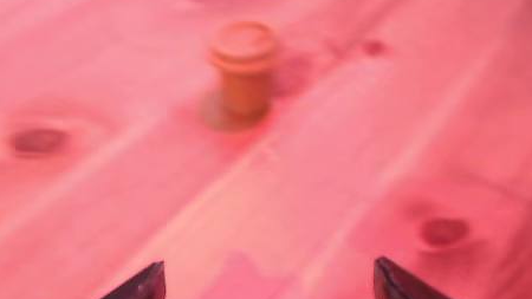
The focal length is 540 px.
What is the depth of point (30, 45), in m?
0.257
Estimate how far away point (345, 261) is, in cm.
16.8
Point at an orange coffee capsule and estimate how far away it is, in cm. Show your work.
Pixel: (245, 80)
Endpoints: (236, 115), (248, 21)
Size in pixels = √((248 − 236)² + (115 − 21)²) = 95 px
Actual size ≈ 3.7 cm
Depth = focal length × actual size ÷ size in pixels = 540 × 3.7 ÷ 95 = 21.0 cm
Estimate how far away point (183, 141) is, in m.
0.208
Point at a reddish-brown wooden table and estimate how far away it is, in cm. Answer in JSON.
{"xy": [454, 49], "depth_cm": 24.1}
